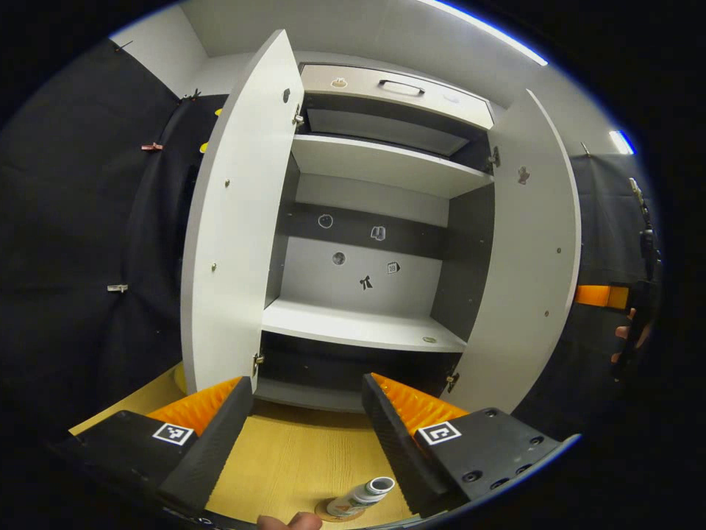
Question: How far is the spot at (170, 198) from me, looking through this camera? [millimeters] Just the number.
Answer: 708

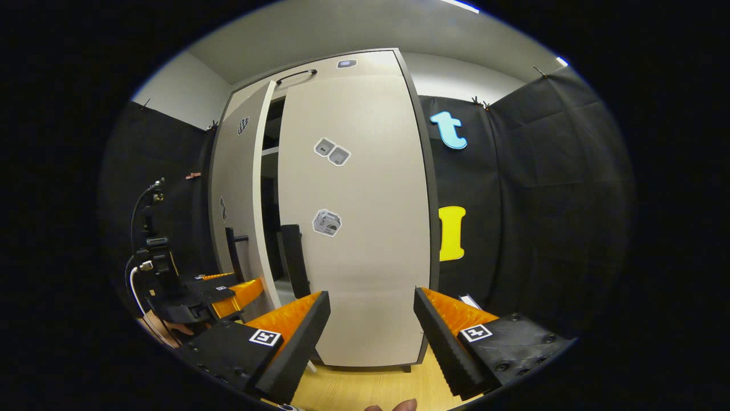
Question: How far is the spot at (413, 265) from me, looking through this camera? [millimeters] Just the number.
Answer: 271

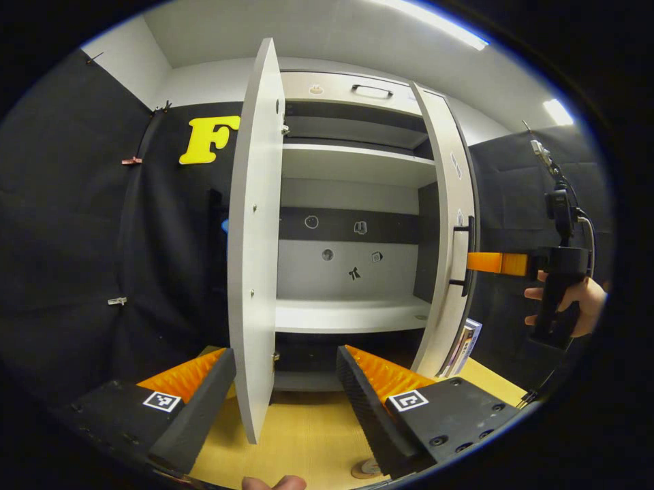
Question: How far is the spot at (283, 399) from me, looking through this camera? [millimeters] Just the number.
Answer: 502

